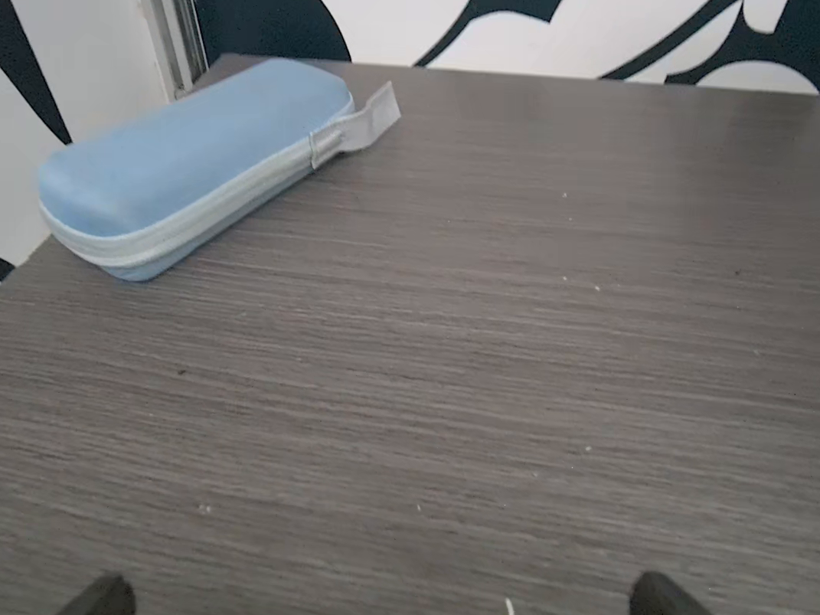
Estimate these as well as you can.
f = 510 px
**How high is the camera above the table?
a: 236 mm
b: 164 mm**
b

